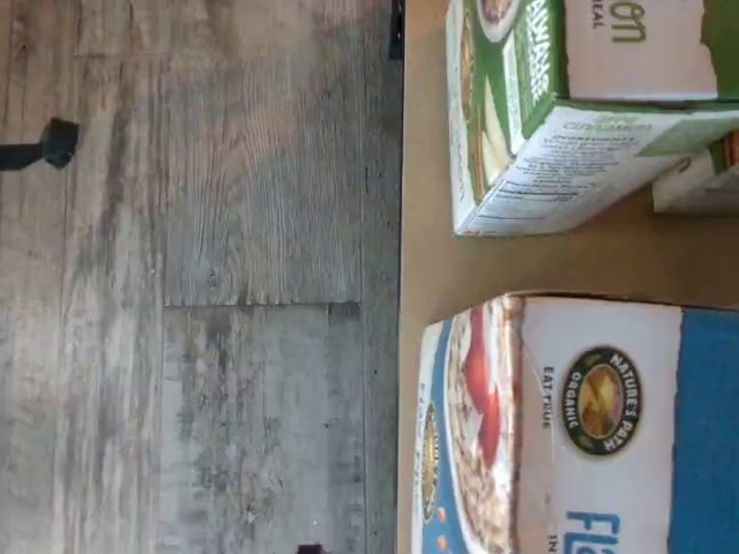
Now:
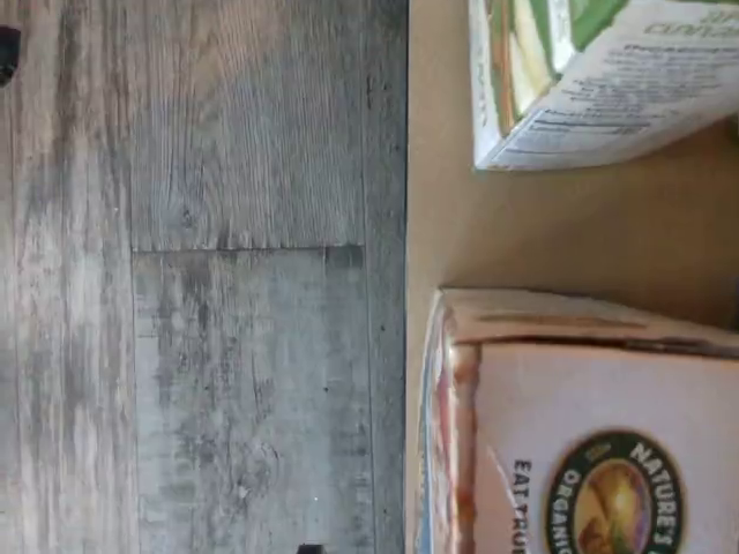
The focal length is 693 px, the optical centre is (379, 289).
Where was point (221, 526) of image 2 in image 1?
[230, 550]
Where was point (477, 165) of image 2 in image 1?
[456, 231]
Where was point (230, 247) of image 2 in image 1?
[248, 303]
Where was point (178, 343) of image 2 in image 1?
[200, 385]
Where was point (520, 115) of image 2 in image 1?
[489, 186]
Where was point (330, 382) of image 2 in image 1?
[330, 419]
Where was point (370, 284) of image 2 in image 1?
[365, 335]
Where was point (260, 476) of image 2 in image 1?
[266, 502]
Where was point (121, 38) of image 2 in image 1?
[164, 134]
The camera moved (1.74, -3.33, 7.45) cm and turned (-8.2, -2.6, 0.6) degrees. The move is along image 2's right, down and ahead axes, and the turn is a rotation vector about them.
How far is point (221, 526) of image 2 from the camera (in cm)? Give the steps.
In image 1: (230, 550)
Lens distortion: small
With the camera's turn undone = (230, 550) rotated by (8.2, 2.6, -0.6) degrees = (270, 441)
Shift in y = 441 − 526 = -85 px
Pixels from centre = 441 − 289 = 152 px
Depth = (focal length × move down − pixels from centre × move ahead) / shift = (693 × (-3.33) − 152 × 7.45) / (-85) = (-2307.69 − 1132.4) / (-85) = -3440.09 / (-85) = 40.5 cm
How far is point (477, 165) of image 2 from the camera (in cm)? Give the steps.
In image 1: (456, 231)
Lens distortion: small
With the camera's turn undone = (456, 231) rotated by (8.2, 2.6, -0.6) degrees = (489, 128)
Shift in y = 128 − 165 = -37 px
Pixels from centre = 128 − 289 = -161 px
Depth = (focal length × move down − pixels from centre × move ahead) / shift = (693 × (-3.33) − (-161) × 7.45) / (-37) = (-2307.69 − (-1199.45)) / (-37) = -1108.24 / (-37) = 30.0 cm
